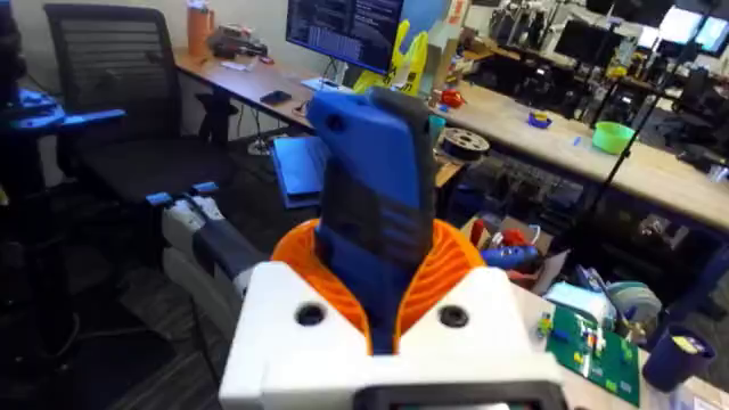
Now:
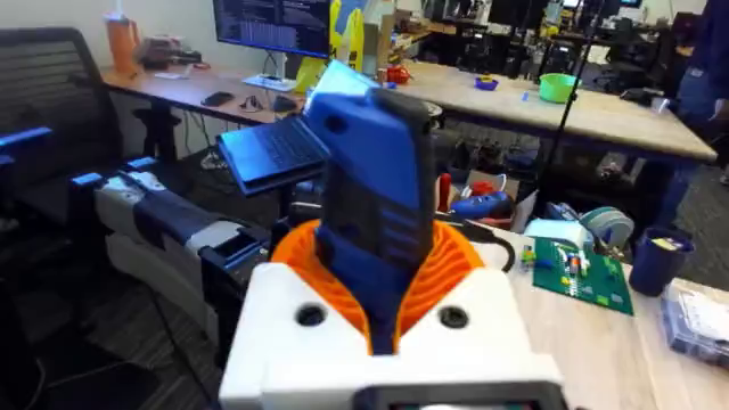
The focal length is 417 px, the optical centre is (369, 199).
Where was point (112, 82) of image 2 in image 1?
[182, 65]
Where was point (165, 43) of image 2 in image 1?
[237, 34]
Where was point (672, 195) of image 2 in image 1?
[713, 271]
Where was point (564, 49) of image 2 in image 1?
[626, 100]
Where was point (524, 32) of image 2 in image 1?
[591, 67]
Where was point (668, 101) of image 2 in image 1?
[727, 172]
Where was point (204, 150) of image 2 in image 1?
[253, 136]
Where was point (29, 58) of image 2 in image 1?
[115, 34]
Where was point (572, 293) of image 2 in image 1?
[582, 371]
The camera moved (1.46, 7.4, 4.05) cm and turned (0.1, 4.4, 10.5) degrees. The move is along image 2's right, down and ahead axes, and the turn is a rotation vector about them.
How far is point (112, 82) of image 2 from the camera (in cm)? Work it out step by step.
Match in image 1: (182, 65)
Lens distortion: small
With the camera's turn undone = (182, 65) rotated by (-0.1, -4.4, -10.5) degrees = (120, 101)
Shift in y = 101 - 82 = 19 px
Pixels from centre = 101 - 199 = -98 px
Depth = (focal length * move down - pixels from centre * move ahead) / shift = (417 * 7.4 - (-98) * 4.05) / 19 = (3085.8 - (-396.9)) / 19 = 3482.7 / 19 = 183.3 cm
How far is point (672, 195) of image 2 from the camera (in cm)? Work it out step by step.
Match in image 1: (713, 271)
Lens distortion: small
With the camera's turn undone = (713, 271) rotated by (-0.1, -4.4, -10.5) degrees = (669, 210)
Shift in y = 210 - 195 = 15 px
Pixels from centre = 210 - 199 = 11 px
Depth = (focal length * move down - pixels from centre * move ahead) / shift = (417 * 7.4 - 11 * 4.05) / 15 = (3085.8 - 44.55) / 15 = 3041.25 / 15 = 202.8 cm
